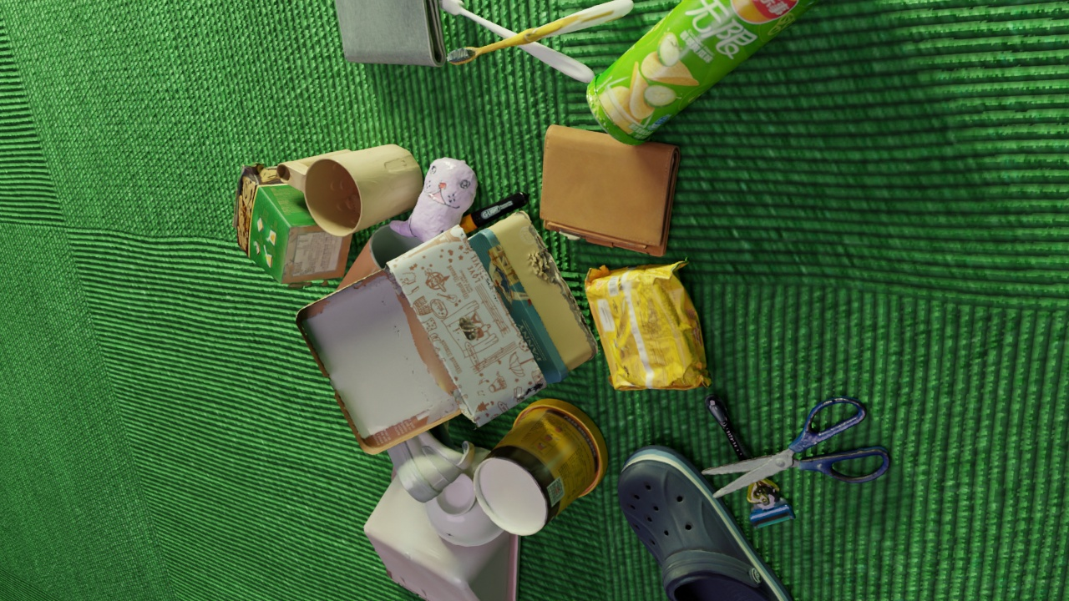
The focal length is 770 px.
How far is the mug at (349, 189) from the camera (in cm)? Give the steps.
Opposite edges: (283, 181), (412, 153)
Real size ≈ 14.4 cm
Apparent size = sqrt((412 - 283)^2 + (181 - 153)^2) = 132 px
Distance from the camera = focal length * real size / apparent size = 770 * 14.4 / 132 = 84.0 cm
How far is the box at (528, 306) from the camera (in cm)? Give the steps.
Opposite edges: (495, 223), (577, 367)
Real size ≈ 16.9 cm
Apparent size = sqrt((577 - 495)^2 + (367 - 223)^2) = 166 px
Distance from the camera = focal length * real size / apparent size = 770 * 16.9 / 166 = 78.4 cm
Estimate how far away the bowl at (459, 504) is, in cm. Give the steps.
Opposite edges: (448, 484), (484, 544)
Real size ≈ 8.2 cm
Apparent size = sqrt((484 - 448)^2 + (544 - 484)^2) = 70 px
Distance from the camera = focal length * real size / apparent size = 770 * 8.2 / 70 = 90.2 cm
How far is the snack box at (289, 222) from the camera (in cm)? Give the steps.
Opposite edges: (239, 179), (342, 275)
Real size ≈ 16.3 cm
Apparent size = sqrt((342 - 239)^2 + (275 - 179)^2) = 141 px
Distance from the camera = focal length * real size / apparent size = 770 * 16.3 / 141 = 89.0 cm
